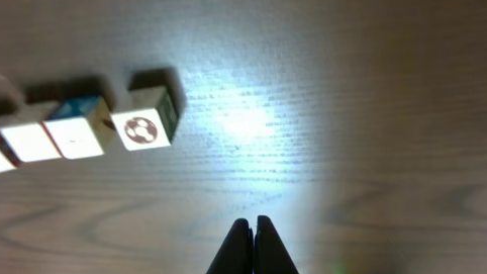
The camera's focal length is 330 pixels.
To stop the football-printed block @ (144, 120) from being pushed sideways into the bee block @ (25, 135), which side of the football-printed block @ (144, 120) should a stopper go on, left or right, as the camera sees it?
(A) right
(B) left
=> (B)
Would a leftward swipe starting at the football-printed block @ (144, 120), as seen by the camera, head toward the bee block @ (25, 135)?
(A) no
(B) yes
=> (B)
